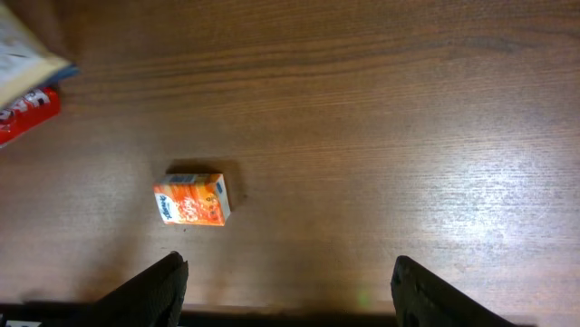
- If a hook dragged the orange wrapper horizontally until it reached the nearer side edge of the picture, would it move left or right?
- left
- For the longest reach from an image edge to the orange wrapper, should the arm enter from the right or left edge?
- right
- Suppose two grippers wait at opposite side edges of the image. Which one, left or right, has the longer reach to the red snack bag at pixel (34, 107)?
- right
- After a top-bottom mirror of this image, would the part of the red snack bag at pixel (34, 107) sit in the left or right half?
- left
